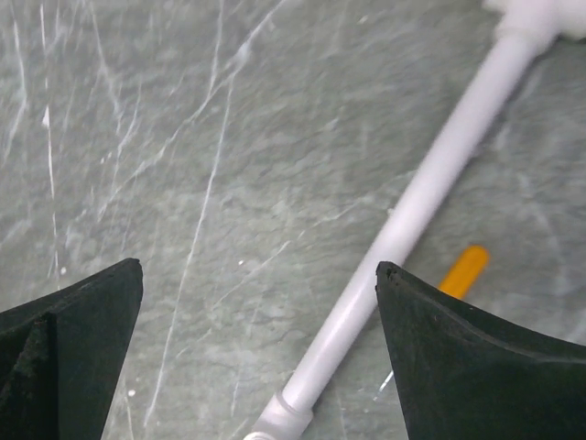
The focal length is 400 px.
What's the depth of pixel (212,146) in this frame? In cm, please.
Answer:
35 cm.
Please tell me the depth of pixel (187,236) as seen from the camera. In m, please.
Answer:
0.36 m.
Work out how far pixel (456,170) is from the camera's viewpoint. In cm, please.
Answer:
27 cm.
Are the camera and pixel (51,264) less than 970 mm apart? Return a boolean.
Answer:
True
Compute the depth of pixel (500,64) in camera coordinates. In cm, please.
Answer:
26 cm.
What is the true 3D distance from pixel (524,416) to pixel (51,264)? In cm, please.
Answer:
45 cm.
